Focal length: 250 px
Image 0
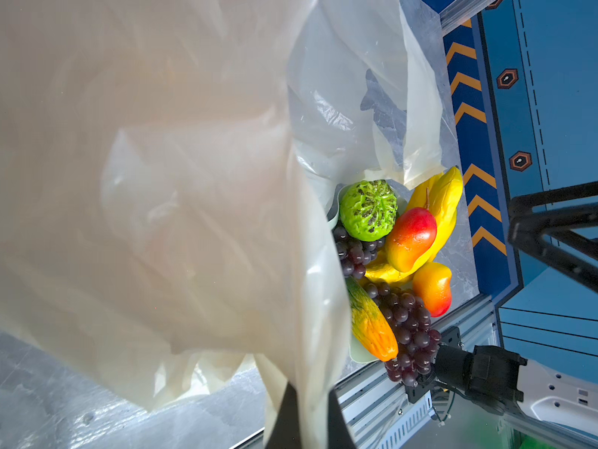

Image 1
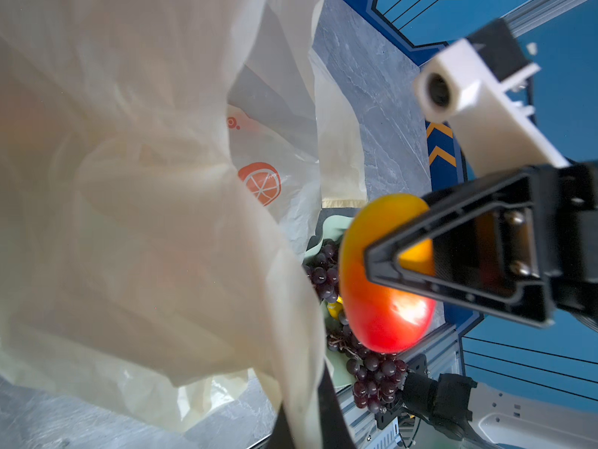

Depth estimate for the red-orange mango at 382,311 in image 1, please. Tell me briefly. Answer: About 0.122 metres from the camera.
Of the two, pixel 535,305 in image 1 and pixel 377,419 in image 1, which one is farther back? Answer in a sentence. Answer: The farther one is pixel 377,419 in image 1.
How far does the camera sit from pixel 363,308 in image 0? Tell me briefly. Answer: Roughly 0.303 metres from the viewpoint.
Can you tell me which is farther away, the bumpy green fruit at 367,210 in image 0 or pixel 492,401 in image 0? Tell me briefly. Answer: Probably pixel 492,401 in image 0.
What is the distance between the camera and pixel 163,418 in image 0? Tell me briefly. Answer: Estimated at 0.250 metres.
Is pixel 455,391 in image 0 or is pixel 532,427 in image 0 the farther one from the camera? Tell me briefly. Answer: Looks like pixel 532,427 in image 0.
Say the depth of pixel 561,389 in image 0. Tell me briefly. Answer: Depth: 0.317 metres.
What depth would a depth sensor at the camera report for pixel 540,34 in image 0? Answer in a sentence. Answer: I'd estimate 0.543 metres.
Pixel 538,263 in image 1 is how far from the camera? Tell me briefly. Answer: Close to 0.099 metres.
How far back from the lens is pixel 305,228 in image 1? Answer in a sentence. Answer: It's roughly 0.260 metres from the lens.
